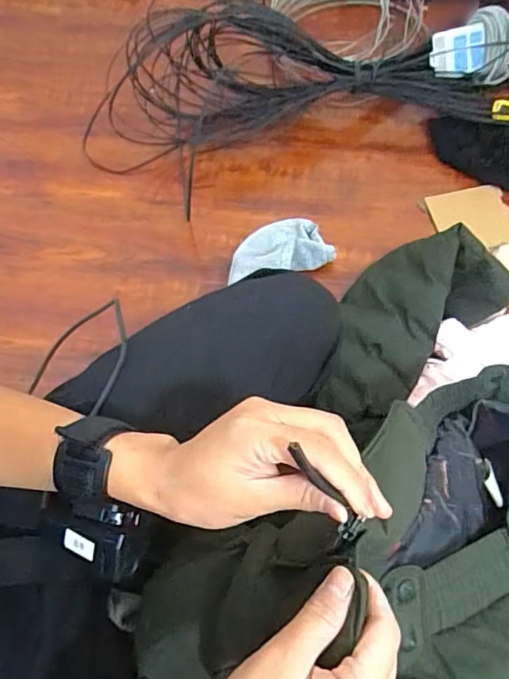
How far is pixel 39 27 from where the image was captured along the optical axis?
1.110 m

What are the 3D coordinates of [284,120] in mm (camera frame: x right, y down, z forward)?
(58, -407, 936)

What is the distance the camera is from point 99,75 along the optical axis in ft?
3.347

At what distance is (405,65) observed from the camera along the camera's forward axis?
88.8 centimetres

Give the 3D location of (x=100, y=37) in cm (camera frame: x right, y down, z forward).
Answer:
(-33.9, -67.2, 113.8)

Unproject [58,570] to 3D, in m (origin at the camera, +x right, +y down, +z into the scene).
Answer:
(-0.139, 0.165, 0.380)

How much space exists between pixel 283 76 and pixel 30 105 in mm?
511

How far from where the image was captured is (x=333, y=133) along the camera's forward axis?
36.79 inches

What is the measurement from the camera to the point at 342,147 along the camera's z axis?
3.029ft

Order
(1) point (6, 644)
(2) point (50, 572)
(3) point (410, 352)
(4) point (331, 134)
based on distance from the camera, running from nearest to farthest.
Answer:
(1) point (6, 644)
(2) point (50, 572)
(3) point (410, 352)
(4) point (331, 134)

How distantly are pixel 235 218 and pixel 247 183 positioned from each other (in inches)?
3.12

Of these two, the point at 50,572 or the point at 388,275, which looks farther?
the point at 388,275

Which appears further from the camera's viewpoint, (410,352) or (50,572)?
(410,352)

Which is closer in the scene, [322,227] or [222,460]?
[222,460]

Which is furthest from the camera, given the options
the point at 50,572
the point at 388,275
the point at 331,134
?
the point at 331,134

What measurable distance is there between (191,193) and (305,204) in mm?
201

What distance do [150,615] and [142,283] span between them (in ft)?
1.669

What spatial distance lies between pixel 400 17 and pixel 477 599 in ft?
3.562

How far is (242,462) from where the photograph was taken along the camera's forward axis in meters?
0.268

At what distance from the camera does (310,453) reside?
254mm

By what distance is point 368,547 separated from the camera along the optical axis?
0.963ft

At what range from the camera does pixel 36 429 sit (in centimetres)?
32.4

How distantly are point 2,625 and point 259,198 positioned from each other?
0.722m
